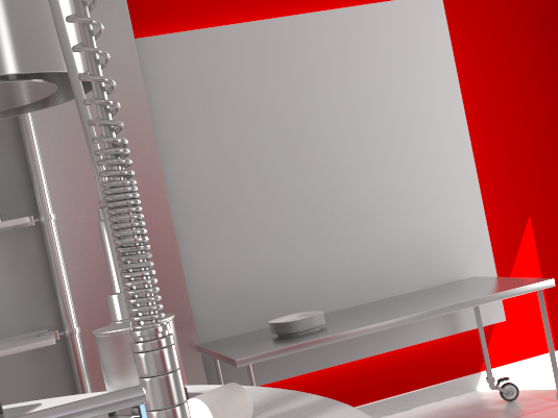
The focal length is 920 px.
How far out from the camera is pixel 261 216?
4.65m

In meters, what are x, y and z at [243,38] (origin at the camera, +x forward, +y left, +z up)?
(4.68, 0.18, 0.86)

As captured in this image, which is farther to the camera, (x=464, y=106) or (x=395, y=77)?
(x=464, y=106)

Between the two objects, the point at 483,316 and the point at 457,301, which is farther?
the point at 483,316

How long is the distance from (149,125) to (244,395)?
2.96 m

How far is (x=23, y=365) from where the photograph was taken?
14.0ft

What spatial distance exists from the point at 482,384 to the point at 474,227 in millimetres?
952

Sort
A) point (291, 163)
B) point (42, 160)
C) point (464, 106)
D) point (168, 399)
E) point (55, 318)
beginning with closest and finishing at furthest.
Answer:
point (168, 399) → point (42, 160) → point (55, 318) → point (291, 163) → point (464, 106)

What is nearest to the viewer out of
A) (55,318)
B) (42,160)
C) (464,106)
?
(42,160)

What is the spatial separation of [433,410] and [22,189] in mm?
2472

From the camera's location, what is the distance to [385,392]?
202 inches

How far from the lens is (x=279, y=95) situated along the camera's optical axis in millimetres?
4719

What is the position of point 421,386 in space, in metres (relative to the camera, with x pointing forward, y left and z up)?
(5.20, -0.80, -1.00)

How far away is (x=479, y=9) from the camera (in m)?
5.44

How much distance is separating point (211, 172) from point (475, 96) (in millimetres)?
1738

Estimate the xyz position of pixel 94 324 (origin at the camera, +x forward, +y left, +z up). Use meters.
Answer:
(4.31, 0.87, -0.54)

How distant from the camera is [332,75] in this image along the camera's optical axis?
15.8 feet

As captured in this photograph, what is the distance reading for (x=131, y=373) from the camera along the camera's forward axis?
1.97 m

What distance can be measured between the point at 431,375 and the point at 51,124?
2.51 metres

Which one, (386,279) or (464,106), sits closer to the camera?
(386,279)

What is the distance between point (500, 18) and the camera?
5.47 meters

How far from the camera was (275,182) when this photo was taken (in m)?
4.69

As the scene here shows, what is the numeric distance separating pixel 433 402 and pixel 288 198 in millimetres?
1488
